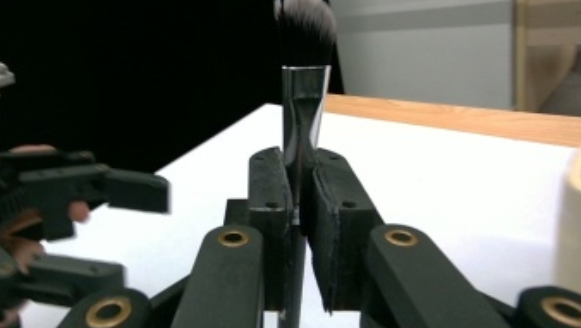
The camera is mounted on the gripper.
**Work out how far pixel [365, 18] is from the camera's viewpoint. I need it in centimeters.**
162.4 centimeters

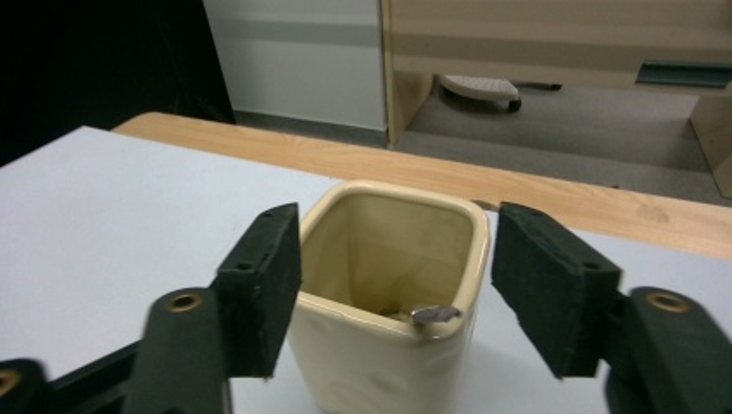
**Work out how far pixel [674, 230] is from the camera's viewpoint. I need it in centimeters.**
32.0 centimeters

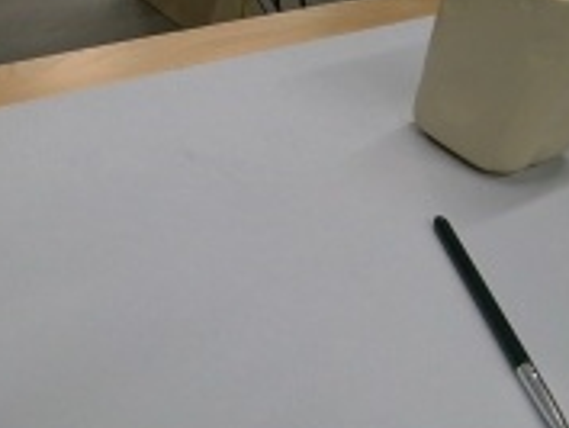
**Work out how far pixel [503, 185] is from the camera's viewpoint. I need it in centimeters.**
41.8 centimeters

